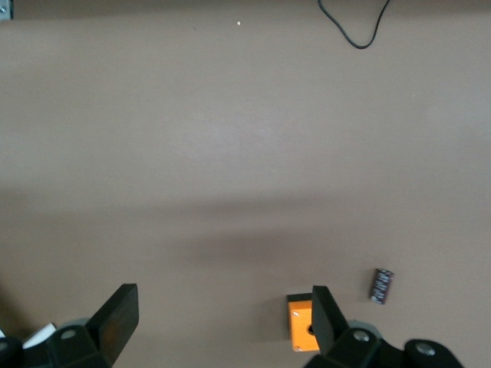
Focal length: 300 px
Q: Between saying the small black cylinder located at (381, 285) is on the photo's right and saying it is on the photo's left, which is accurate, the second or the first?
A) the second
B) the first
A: B
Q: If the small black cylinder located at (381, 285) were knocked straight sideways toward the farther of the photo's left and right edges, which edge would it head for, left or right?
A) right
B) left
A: B
